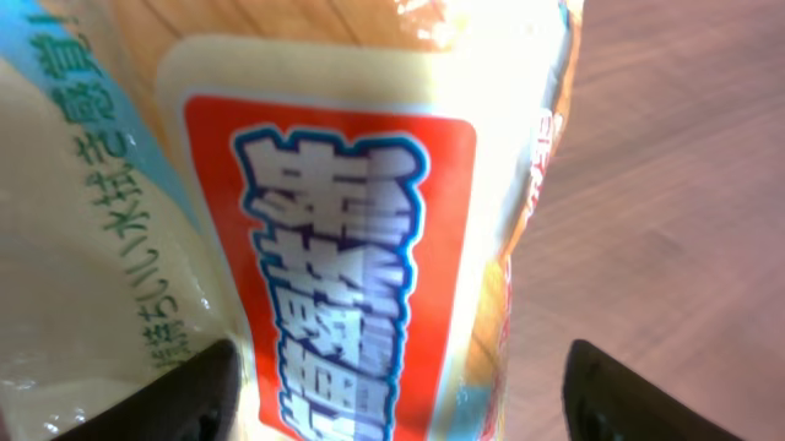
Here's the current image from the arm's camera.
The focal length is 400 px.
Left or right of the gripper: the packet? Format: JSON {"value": "left"}
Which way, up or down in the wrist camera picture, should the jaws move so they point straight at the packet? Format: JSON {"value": "up"}
